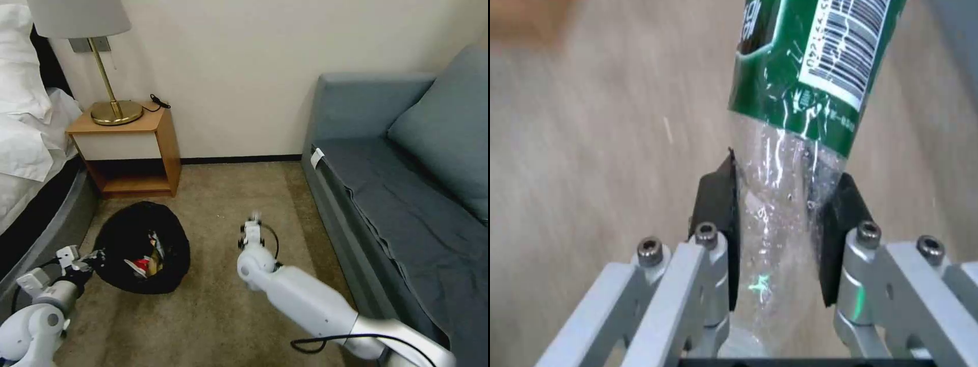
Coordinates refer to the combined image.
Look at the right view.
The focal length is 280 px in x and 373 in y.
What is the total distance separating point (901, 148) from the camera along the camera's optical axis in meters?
0.445

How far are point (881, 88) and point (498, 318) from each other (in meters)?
0.622

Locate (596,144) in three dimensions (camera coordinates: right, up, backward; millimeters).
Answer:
(-218, 47, -455)

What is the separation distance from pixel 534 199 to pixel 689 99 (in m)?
0.257

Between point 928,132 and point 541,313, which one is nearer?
point 541,313

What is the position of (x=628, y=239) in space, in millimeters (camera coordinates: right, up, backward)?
(-142, -56, -390)

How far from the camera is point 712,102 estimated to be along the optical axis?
1.601 ft

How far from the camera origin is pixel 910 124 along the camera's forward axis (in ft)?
1.525

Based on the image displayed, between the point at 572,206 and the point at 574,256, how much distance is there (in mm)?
59

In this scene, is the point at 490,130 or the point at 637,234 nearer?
the point at 637,234

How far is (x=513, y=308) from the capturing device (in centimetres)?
35.6

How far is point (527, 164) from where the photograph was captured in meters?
0.441

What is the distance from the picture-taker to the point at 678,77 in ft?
1.685

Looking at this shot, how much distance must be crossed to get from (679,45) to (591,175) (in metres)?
0.250

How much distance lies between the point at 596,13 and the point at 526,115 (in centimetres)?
22.0

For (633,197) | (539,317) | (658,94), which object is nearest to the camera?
(539,317)

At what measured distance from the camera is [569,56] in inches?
21.27

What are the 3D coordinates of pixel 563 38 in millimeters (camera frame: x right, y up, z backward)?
(-334, 214, -560)

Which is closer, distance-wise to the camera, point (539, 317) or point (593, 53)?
point (539, 317)

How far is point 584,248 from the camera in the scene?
386 millimetres

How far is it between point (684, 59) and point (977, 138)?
0.517m

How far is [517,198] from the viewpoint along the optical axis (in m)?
0.417

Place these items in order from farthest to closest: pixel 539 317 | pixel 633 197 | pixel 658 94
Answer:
pixel 658 94, pixel 633 197, pixel 539 317
